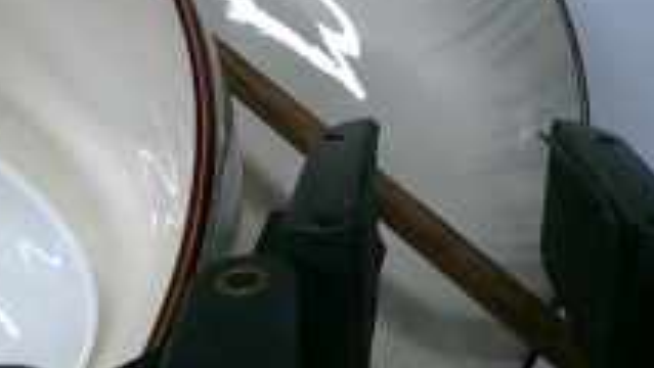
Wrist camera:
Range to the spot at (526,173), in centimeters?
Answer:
13.3
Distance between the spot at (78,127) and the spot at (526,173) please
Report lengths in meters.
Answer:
0.091
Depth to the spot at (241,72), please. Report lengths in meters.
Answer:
0.147
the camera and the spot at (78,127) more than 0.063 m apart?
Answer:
yep
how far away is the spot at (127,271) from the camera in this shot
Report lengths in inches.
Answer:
5.4
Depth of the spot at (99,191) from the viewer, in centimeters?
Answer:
14.0
